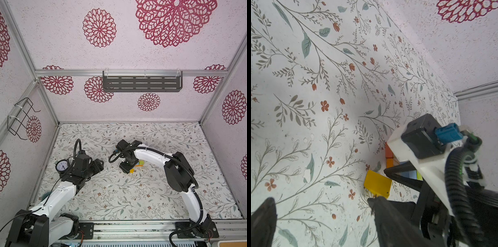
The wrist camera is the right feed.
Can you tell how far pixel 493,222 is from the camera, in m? 0.177 m
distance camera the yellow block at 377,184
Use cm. 26.4 cm
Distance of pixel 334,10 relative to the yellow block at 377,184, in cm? 30.6 cm
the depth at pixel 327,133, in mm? 217 mm
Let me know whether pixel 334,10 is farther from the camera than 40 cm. No
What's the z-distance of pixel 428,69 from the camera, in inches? 24.6 in
